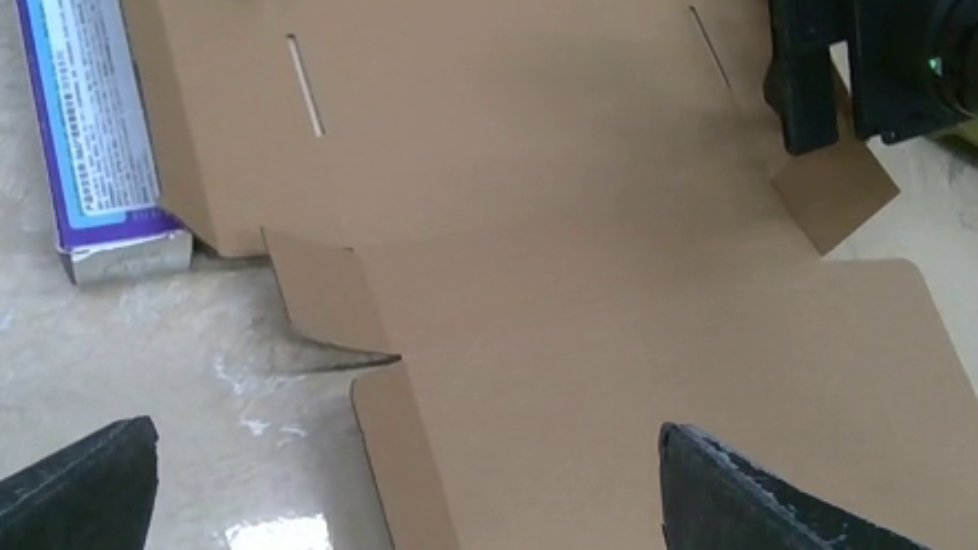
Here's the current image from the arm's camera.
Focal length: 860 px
Question: With the camera turning rightward, would whatever is at the centre of the current view leave the shot later or earlier than the purple carton at pixel <87, 69>?
Answer: later

Question: Should someone behind the camera, looking the same way, grab the purple carton at pixel <87, 69> with their left or right hand if they want to reach across their body?
Answer: right

